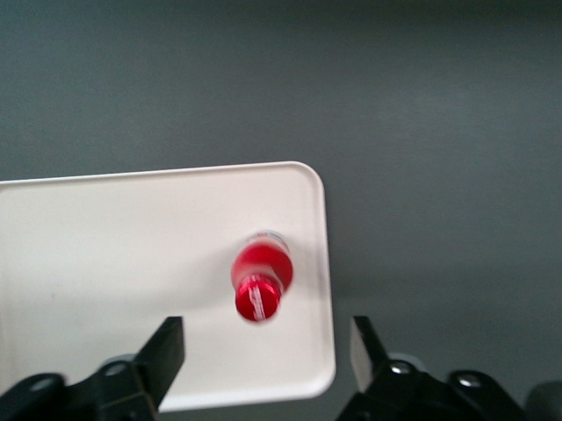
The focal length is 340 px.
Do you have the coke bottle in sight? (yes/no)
Yes

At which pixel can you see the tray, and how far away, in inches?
(106, 281), 14.4 inches

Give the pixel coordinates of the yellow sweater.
I don't see any yellow sweater in this image.

